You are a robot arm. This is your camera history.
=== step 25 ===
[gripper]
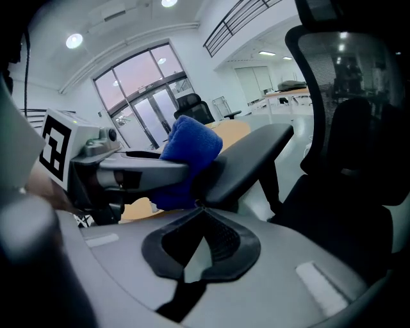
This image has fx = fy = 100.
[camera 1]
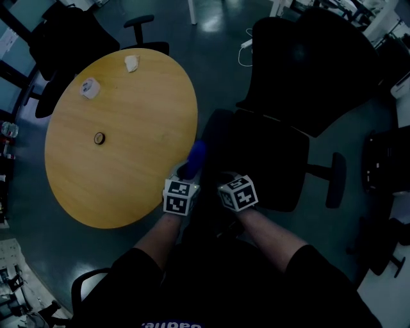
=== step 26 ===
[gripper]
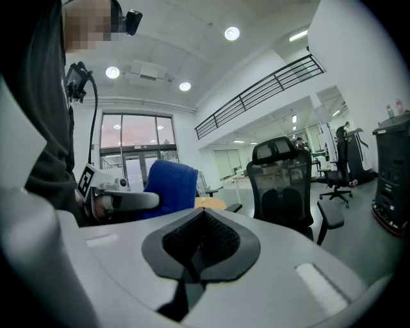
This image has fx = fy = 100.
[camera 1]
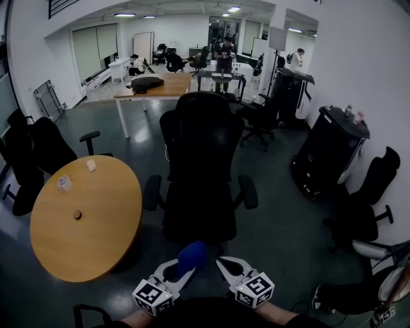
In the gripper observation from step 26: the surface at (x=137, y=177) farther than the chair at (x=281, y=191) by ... 9.9 feet.
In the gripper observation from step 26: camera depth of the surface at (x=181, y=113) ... 17.4 feet.
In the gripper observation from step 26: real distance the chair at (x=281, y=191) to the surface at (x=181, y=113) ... 19.4 feet.
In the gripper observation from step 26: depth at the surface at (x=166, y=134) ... 15.9 feet.
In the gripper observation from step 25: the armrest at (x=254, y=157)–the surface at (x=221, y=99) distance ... 15.6 feet.
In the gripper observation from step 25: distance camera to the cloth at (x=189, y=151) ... 0.4 feet.
